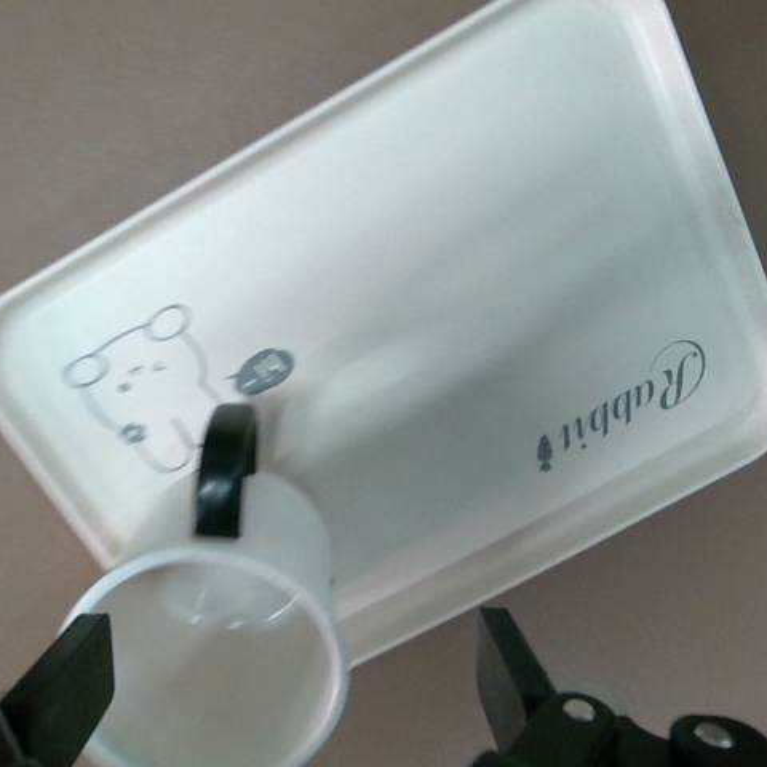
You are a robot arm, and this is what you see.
Q1. How far ahead of your fingertips is the tray near column 480, row 288, counting only the way the gripper faces, in centimetres?
A1. approx. 10.4 cm

Q2. How much reach is still needed along the approach axis to get level with the cup near column 230, row 662, in centimetres?
A2. approx. 9.9 cm

Q3. From the wrist camera's point of view, how high or low is the cup near column 230, row 662 relative to the gripper's aim, in centimetres?
A3. down 6.5 cm

Q4. how much do we translate the arm in the plane perpendicular to the gripper's axis to target the tray near column 480, row 288
Use centimetres.
A4. right 7.0 cm / up 9.6 cm

Q5. Quick one: lateral offset from the jaws to the cup near column 230, row 662, in centimetres?
A5. left 3.6 cm

